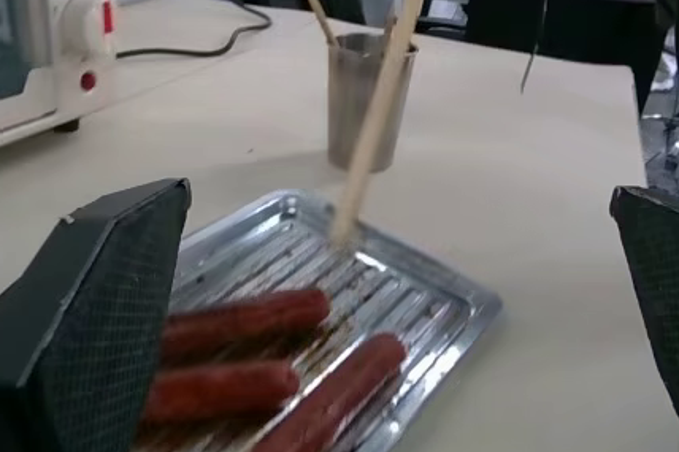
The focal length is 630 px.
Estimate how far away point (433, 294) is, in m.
0.304
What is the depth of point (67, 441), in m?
0.062
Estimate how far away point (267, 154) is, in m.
0.441
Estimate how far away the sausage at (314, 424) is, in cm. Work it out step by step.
True size ≈ 1.7 cm
Edges: (295, 407), (333, 441)
Size in the image = √((333 - 295)² + (441 - 407)²) = 51 px
Depth = focal length · true size / size in the image = 630 · 1.7 / 51 = 21.0 cm
